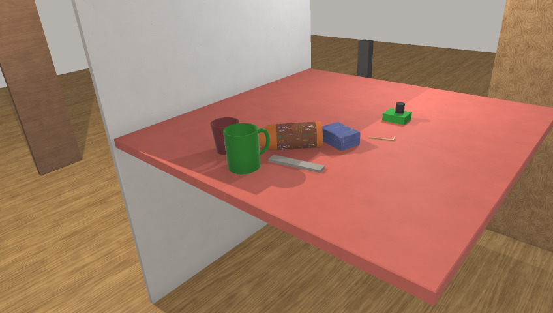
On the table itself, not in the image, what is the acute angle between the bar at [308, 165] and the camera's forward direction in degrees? 59 degrees
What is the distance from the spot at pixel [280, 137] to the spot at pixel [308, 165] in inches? 5 inches
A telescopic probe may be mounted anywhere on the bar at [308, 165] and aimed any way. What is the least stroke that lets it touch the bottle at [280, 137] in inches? 1 inch
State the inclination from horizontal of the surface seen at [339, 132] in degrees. 0 degrees
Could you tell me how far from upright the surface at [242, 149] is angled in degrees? 0 degrees
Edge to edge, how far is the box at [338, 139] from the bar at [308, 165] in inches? 4 inches
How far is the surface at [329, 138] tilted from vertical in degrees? 0 degrees
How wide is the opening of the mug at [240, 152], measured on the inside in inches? 3 inches
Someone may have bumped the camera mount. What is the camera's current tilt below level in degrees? 27 degrees
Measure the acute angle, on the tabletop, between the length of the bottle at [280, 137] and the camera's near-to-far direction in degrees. 89 degrees
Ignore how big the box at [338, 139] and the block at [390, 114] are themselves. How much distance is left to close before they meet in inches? 7 inches
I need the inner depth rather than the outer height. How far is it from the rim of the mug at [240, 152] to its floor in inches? 4 inches
